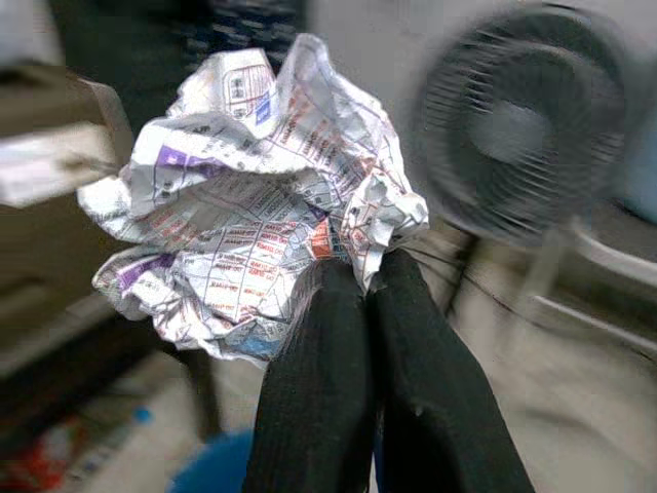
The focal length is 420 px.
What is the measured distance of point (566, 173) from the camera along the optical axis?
0.436m

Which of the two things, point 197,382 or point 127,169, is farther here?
point 197,382

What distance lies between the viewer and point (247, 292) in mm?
110

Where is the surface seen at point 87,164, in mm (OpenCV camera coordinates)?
(-225, -74, 396)

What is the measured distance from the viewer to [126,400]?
2.902 ft

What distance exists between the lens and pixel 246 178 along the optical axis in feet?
0.350

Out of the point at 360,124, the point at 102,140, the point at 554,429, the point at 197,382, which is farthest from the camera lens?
the point at 554,429

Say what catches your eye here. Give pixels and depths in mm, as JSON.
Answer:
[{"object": "crumpled paper", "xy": [256, 196], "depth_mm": 110}]

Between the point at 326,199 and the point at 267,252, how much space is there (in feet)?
0.072

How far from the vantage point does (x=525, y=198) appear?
460mm

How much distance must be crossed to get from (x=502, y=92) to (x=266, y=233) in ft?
1.382

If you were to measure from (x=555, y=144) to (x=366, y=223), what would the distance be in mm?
429

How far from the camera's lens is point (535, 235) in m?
0.459

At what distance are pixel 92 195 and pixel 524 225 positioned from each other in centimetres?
45.1

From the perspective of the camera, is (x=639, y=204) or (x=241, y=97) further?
(x=639, y=204)

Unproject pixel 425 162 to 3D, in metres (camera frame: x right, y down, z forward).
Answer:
(0.119, -0.098, 0.512)

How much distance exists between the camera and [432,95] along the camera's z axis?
1.581ft

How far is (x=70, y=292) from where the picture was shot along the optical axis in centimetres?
40.5
